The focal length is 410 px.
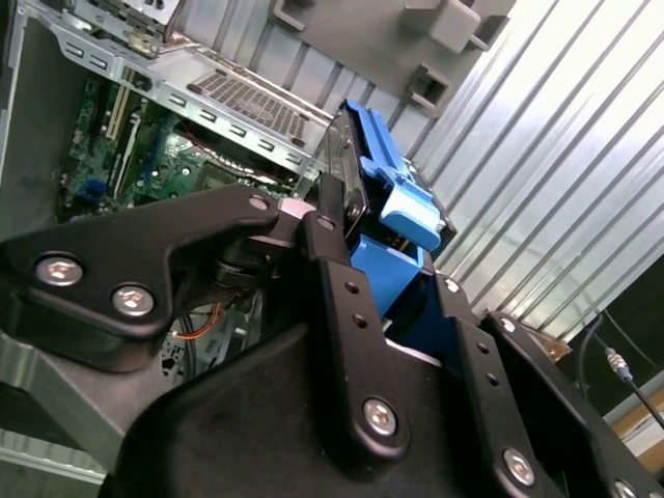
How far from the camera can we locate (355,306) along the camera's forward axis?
8.5cm

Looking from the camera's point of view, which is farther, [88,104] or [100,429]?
[88,104]

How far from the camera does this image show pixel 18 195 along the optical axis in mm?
395

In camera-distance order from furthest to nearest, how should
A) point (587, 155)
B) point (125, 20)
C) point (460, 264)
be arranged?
point (460, 264) > point (587, 155) > point (125, 20)

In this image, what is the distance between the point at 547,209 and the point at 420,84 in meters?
0.235

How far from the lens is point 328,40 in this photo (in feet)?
1.341

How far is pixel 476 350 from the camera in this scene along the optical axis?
0.094 metres

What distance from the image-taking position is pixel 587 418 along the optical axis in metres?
0.092

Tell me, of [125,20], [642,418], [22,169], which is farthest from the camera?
[642,418]

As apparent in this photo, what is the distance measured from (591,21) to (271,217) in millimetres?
465

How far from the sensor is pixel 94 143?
0.444 m

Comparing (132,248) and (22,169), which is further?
(22,169)

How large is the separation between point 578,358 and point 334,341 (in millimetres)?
662

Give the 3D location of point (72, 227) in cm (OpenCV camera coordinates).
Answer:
(-4.7, -0.3, 7.3)

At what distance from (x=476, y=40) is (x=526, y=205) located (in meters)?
0.220

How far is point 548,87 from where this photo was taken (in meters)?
0.438

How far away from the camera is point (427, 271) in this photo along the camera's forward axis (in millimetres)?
131

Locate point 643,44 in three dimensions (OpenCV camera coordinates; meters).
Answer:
(0.323, -0.209, 0.419)

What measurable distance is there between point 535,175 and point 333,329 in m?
0.488

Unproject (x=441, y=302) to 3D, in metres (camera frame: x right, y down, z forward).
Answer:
(0.031, 0.016, 0.114)

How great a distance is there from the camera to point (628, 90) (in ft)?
1.446

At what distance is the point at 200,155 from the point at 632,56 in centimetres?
47.0

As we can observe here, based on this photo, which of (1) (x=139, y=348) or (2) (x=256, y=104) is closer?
(1) (x=139, y=348)
